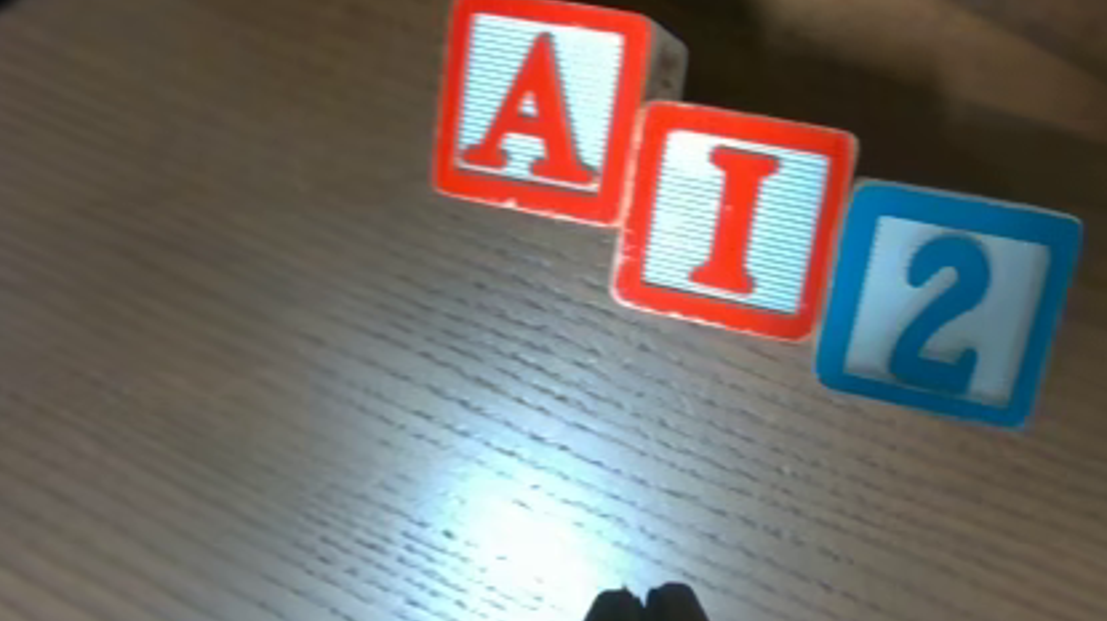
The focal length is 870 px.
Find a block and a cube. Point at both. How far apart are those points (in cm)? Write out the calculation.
Block: pixel (561, 65), depth: about 12.2 cm
Cube: pixel (737, 177), depth: about 11.9 cm
Offset in the image plane: about 2.9 cm
Depth offset = 12.2 - 11.9 = 0.3 cm
Distance = sqrt(offset in the image plane^2 + depth offset^2) = sqrt(2.9^2 + 0.3^2) = 2.9 cm
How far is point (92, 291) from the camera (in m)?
0.184
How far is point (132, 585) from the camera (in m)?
0.197
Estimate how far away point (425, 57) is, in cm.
15.7
